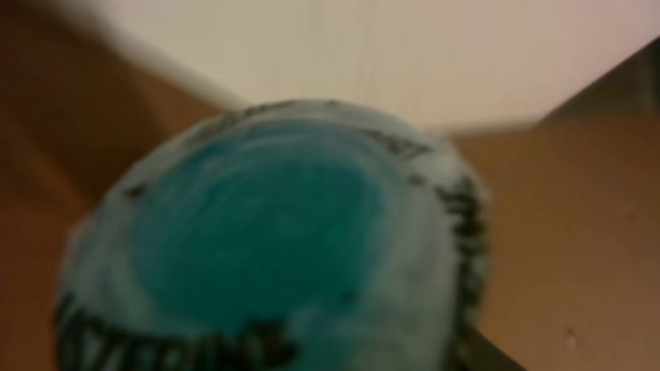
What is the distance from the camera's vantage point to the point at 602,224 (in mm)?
459

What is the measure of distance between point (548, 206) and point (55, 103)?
0.555 metres

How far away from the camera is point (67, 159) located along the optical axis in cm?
17.2

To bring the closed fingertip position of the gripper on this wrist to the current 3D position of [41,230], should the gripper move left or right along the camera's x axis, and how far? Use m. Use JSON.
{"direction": "left", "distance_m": 0.136}

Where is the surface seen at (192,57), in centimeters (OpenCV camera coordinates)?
(-9.6, -9.1, 23.8)

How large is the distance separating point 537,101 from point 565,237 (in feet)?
0.659

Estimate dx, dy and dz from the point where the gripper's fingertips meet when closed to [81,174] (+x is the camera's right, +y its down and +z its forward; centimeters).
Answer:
(-13.2, -4.0, 8.4)

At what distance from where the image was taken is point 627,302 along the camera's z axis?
0.446 m

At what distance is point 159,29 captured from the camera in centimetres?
21.0

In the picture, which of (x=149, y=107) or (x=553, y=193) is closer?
(x=149, y=107)

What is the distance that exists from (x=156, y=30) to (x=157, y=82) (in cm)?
4.0

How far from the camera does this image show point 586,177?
468 mm

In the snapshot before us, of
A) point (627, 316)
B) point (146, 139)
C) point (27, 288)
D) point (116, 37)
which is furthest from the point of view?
point (627, 316)

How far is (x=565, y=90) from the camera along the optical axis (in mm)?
397

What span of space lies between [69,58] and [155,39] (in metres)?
0.057

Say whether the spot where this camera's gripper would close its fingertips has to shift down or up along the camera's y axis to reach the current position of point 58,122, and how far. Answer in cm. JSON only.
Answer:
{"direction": "up", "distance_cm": 6.6}

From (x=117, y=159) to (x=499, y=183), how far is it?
0.483 m

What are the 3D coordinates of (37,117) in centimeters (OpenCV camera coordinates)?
(-13.8, -3.2, 15.8)

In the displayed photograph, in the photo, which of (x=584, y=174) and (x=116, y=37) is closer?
(x=116, y=37)

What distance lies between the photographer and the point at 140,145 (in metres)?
0.220

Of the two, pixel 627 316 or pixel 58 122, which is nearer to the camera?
pixel 58 122

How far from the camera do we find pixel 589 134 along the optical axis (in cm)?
48.0

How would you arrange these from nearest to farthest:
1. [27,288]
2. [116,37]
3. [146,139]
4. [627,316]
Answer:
[27,288], [116,37], [146,139], [627,316]

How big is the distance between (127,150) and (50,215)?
0.199ft

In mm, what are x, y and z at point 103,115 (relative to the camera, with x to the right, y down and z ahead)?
(-130, -40, 193)

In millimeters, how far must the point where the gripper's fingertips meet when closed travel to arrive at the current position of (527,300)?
496

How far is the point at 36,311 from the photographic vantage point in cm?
15.4
